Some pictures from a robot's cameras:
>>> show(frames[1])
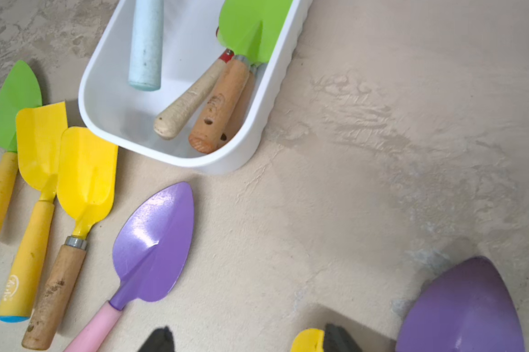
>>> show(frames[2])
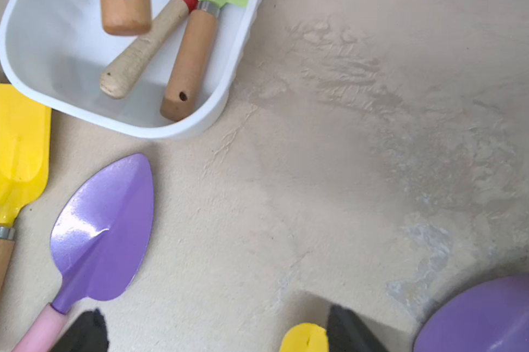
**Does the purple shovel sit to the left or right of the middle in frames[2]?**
right

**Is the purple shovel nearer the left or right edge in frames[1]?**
left

